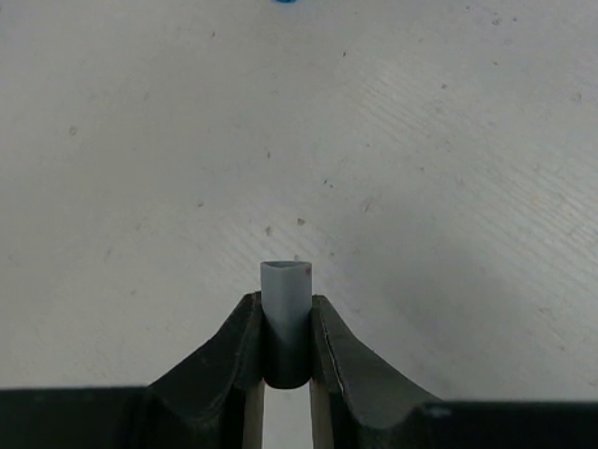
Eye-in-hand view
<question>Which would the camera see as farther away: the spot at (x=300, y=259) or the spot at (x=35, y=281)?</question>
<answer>The more distant is the spot at (x=35, y=281).</answer>
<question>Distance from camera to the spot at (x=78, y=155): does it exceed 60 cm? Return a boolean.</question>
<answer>false</answer>
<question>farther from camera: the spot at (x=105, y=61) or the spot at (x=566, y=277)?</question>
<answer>The spot at (x=105, y=61), by depth.</answer>
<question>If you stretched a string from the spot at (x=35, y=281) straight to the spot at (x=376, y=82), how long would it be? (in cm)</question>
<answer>About 20 cm.</answer>
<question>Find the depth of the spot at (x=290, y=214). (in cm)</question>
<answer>It's about 22 cm away.</answer>
